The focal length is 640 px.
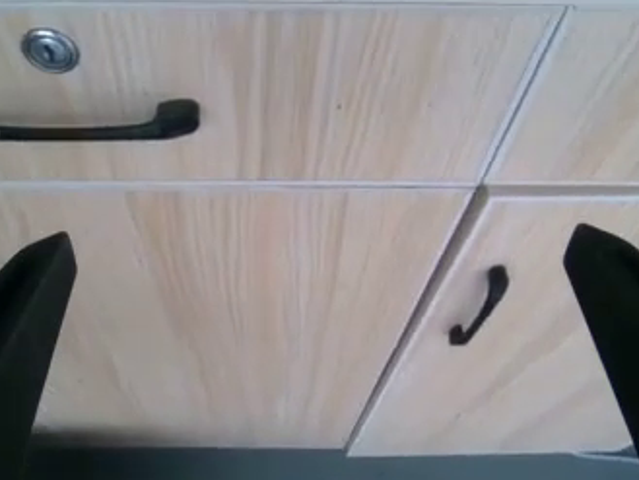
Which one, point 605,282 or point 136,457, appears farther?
point 136,457

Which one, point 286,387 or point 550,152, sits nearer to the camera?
point 550,152

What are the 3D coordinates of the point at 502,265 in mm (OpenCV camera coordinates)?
(135, 20, 483)

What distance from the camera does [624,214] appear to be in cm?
43.6

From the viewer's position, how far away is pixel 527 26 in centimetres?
28.7

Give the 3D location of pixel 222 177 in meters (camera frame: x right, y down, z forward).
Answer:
(-0.057, -0.036, 0.368)

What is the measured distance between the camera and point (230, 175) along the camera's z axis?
36.9 centimetres

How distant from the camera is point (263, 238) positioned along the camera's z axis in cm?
43.3

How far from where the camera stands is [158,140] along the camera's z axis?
336mm

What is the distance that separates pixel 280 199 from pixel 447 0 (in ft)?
0.53

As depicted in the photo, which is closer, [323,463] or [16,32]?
[16,32]

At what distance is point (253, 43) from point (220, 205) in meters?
0.14

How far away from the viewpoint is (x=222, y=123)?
0.33m

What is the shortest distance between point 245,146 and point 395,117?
0.265 ft

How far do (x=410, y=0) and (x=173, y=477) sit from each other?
0.94 meters

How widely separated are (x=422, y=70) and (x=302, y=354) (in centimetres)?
39.7

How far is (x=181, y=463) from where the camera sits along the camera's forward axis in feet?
3.37

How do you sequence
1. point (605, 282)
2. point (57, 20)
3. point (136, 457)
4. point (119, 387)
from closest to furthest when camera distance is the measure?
1. point (605, 282)
2. point (57, 20)
3. point (119, 387)
4. point (136, 457)

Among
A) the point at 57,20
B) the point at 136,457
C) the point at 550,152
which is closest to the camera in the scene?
the point at 57,20

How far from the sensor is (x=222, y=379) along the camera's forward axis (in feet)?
2.35

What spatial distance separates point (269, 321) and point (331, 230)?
0.17 meters

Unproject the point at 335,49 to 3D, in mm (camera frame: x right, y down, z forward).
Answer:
(6, -85, 290)

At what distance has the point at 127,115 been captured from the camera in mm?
316
